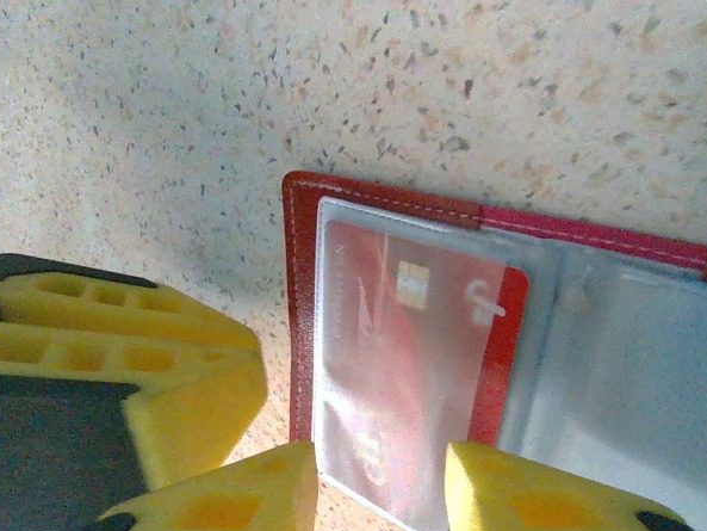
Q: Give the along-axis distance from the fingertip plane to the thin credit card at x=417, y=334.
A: 0.030m
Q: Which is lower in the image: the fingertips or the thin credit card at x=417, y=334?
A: the fingertips
